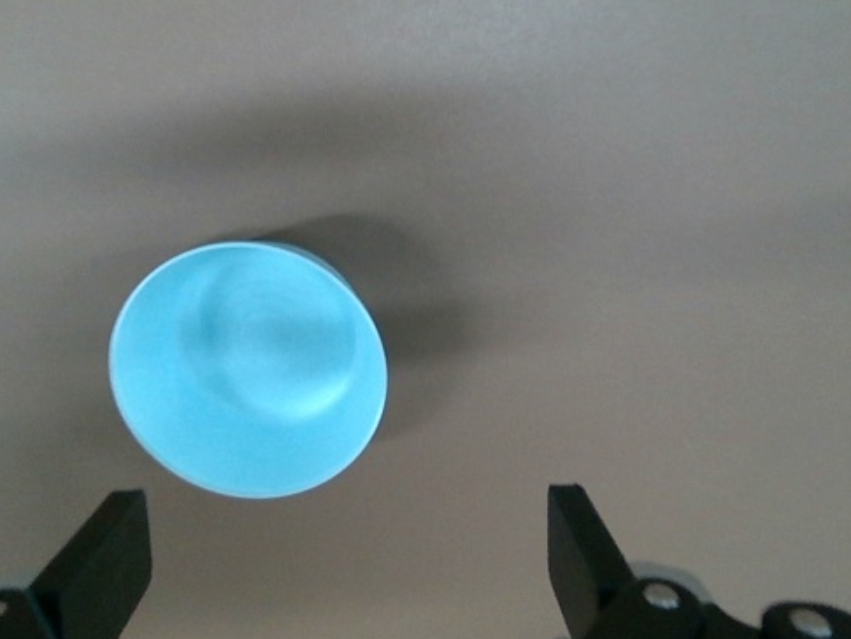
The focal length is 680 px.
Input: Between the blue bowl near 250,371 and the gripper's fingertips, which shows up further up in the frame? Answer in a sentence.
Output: In the frame, the blue bowl near 250,371 appears further up.
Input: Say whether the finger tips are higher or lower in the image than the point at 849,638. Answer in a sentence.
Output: In the image, the finger tips appear higher than the point at 849,638.
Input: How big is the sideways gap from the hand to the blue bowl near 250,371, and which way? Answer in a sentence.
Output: The lateral move that lines the hand up with the blue bowl near 250,371 is 0.060 m left.
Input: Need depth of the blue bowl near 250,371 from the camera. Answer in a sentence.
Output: Relative to the camera, the blue bowl near 250,371 sits at a depth of 0.340 m.
